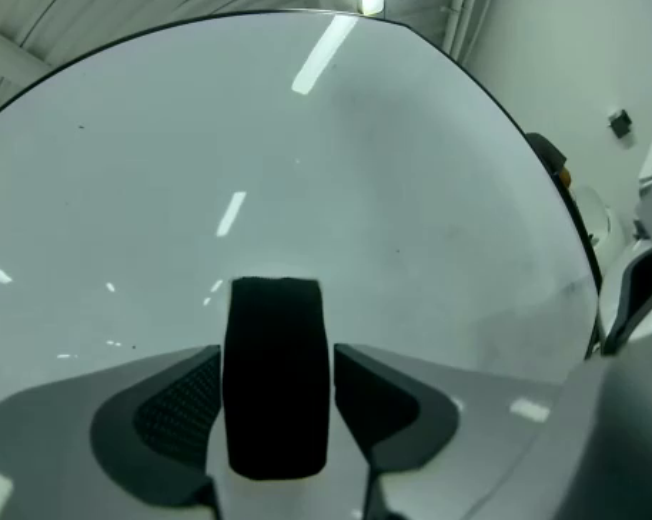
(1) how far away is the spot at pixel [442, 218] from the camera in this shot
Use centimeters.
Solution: Approximately 19.5 cm
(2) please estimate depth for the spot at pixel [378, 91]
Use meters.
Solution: Approximately 0.233 m
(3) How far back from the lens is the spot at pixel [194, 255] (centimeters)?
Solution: Approximately 12.3 cm
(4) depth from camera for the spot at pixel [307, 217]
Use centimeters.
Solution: Approximately 15.4 cm
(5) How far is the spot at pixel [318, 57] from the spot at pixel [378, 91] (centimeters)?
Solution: Approximately 9.8 cm
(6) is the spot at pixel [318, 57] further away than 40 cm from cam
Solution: No
